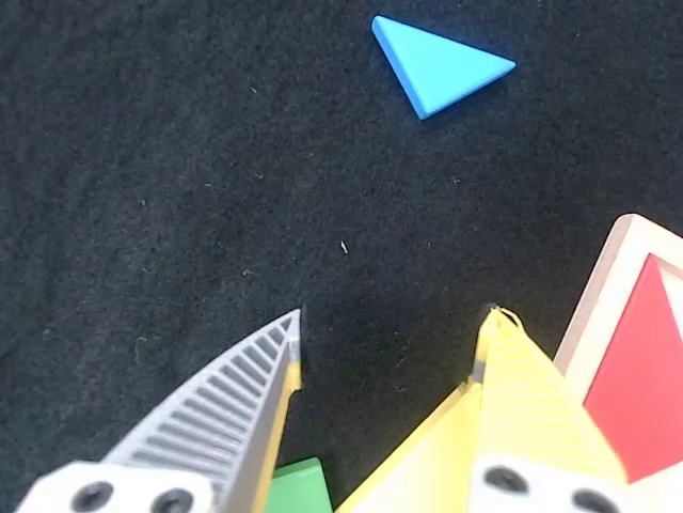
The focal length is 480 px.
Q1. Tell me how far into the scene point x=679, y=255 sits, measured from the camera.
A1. ~15.5 cm.

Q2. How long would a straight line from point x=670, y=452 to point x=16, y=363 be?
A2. ~20.2 cm.

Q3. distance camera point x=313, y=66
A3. ~15.3 cm.

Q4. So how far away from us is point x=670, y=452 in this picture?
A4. ~15.4 cm.

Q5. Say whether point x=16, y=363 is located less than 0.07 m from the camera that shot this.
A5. No.

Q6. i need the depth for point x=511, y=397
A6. ~10.1 cm.

